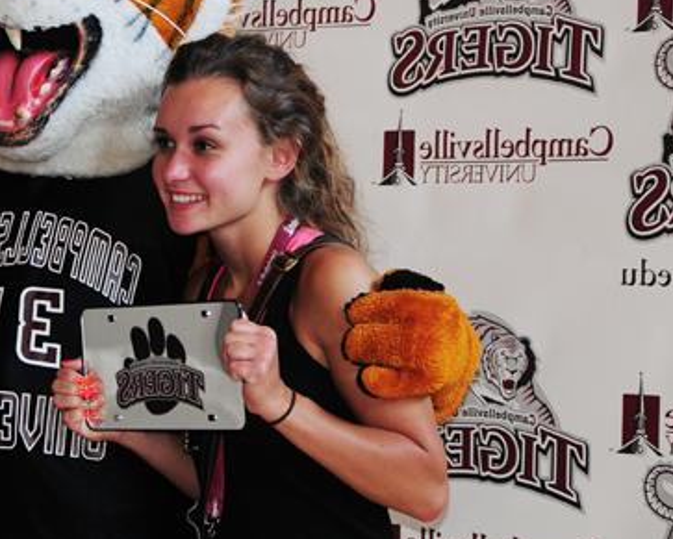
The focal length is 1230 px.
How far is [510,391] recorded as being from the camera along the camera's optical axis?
6.69 feet

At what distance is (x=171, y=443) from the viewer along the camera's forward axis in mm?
1689

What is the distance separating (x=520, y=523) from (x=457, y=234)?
49 centimetres

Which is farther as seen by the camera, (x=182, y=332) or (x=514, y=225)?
(x=514, y=225)

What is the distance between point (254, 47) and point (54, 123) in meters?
0.33

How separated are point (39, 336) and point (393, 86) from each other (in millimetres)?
757

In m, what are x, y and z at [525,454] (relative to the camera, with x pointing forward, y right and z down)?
(2.03, 0.31, 0.30)

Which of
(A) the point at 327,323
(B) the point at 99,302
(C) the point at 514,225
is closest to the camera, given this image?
(A) the point at 327,323

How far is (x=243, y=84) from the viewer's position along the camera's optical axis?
1.54 m

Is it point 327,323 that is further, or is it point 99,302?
point 99,302

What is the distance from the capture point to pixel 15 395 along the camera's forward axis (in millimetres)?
1687

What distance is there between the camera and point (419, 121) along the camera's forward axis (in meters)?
2.08

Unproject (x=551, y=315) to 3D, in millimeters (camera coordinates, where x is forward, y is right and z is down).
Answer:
(2004, 350, 75)

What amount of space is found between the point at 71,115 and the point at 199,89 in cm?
26

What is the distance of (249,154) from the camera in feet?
4.99

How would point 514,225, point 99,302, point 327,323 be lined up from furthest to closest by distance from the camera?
point 514,225, point 99,302, point 327,323

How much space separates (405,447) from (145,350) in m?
0.33

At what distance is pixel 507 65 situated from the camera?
202 cm

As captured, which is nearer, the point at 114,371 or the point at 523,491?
the point at 114,371

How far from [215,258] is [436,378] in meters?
0.48

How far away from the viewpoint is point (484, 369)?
2.05m

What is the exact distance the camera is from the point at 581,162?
6.52ft

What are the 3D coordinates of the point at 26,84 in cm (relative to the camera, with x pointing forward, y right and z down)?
(171, -43, -26)
